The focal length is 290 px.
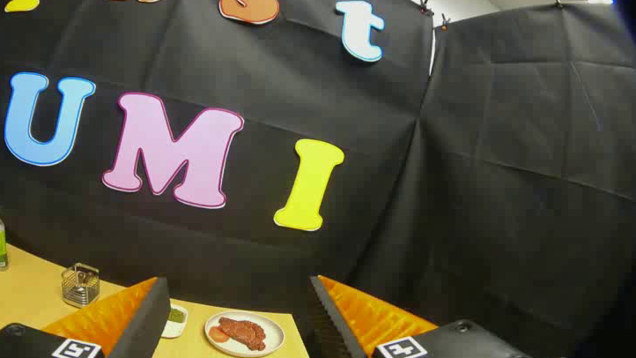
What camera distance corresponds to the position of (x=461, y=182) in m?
0.807

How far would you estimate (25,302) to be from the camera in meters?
0.339

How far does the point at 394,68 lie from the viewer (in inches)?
34.96

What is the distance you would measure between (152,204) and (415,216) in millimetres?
805

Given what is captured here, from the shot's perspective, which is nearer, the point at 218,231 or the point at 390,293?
the point at 218,231

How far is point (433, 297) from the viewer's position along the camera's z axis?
783 mm

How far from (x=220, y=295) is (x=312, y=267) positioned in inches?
11.85

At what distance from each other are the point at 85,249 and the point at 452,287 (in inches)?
42.79

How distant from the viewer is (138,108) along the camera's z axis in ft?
2.050

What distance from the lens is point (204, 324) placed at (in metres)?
0.598

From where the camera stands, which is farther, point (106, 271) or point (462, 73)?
point (462, 73)

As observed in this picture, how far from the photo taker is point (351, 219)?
0.898m

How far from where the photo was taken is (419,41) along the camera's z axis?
0.922 metres

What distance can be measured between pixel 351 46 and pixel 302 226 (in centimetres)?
65.0

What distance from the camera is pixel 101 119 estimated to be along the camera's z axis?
59.1 centimetres

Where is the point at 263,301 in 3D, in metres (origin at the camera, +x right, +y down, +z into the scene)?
(-0.150, 0.448, 0.836)

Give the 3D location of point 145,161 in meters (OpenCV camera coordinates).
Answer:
(-0.444, -0.049, 0.654)

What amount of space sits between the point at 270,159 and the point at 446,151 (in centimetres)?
55.6

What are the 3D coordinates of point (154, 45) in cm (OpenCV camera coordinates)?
(-42.3, -42.3, 61.3)

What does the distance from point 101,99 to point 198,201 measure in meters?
0.427
